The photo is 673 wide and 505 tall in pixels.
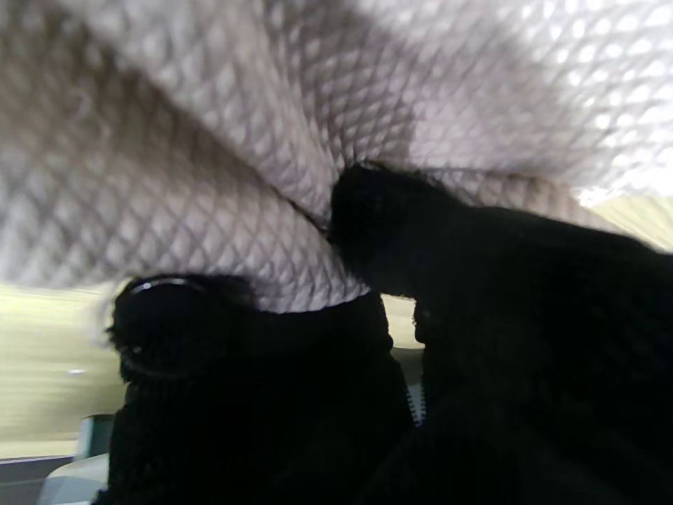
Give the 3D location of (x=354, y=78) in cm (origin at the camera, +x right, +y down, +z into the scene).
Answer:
(0.3, -3.3, 7.3)

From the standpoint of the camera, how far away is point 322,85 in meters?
0.07

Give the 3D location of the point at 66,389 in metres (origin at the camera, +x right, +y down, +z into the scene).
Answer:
(-0.145, 0.074, 0.208)

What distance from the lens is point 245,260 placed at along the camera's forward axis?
0.242ft

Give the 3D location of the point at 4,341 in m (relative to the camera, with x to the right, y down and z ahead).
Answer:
(-0.124, 0.033, 0.145)

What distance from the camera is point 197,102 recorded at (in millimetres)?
64

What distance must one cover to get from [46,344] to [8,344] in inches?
0.50

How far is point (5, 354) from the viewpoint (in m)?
0.16

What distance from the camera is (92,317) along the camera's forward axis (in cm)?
13.6

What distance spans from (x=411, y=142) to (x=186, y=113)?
0.05 m

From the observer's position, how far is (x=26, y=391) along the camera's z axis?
0.670 feet

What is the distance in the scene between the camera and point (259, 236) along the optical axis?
0.07m

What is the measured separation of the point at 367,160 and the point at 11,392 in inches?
9.02

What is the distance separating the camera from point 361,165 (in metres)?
0.09

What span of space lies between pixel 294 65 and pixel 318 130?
0.047ft

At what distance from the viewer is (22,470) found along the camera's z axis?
0.44 m
